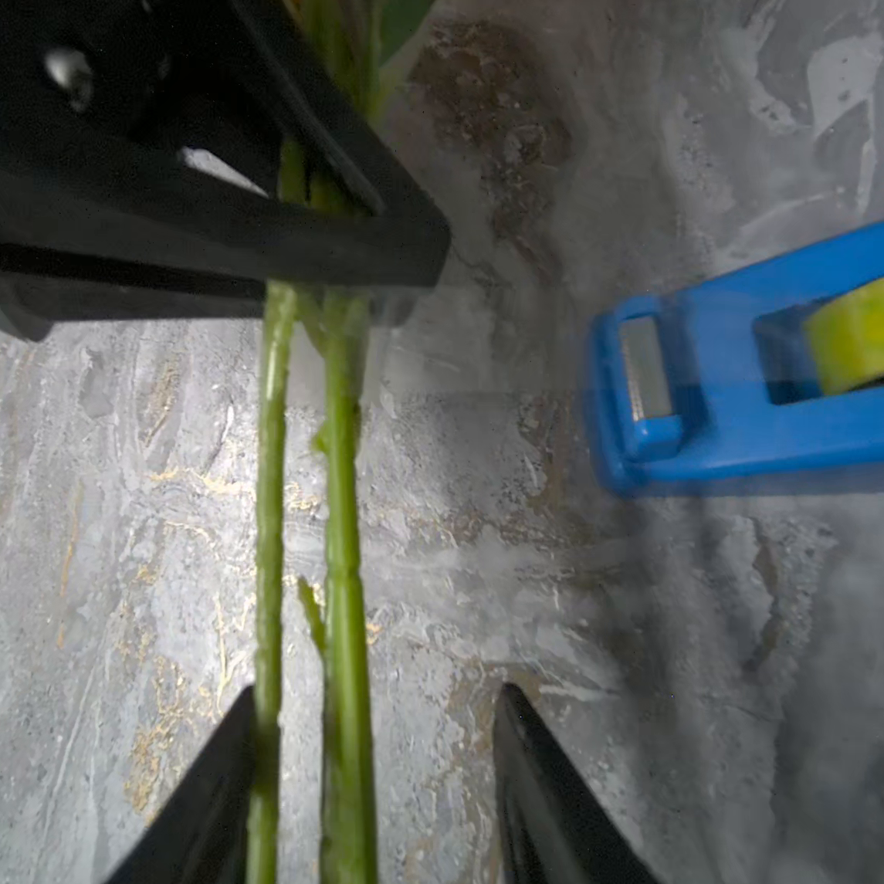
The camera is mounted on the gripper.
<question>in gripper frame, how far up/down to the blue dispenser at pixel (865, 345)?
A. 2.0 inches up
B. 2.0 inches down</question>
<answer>A.</answer>
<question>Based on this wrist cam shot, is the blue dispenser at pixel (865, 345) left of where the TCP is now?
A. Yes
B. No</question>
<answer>B.</answer>
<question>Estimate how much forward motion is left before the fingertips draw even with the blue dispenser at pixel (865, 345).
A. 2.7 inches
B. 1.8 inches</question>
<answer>B.</answer>
